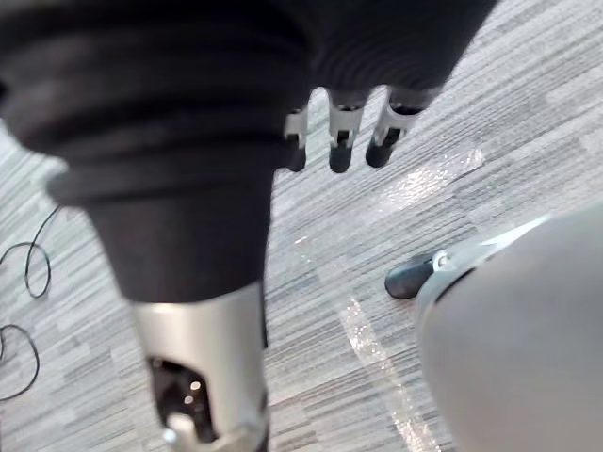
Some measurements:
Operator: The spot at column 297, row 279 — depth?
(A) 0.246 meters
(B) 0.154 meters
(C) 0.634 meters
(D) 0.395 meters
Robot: C
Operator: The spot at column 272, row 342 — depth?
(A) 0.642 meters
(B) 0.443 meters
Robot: A
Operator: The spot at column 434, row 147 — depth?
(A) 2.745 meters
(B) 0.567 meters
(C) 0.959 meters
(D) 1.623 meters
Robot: B
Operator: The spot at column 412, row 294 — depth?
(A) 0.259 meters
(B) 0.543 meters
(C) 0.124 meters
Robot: B
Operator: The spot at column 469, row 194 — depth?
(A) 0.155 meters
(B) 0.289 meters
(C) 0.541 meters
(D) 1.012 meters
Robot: C
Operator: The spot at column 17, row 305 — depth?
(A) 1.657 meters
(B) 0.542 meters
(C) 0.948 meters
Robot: C
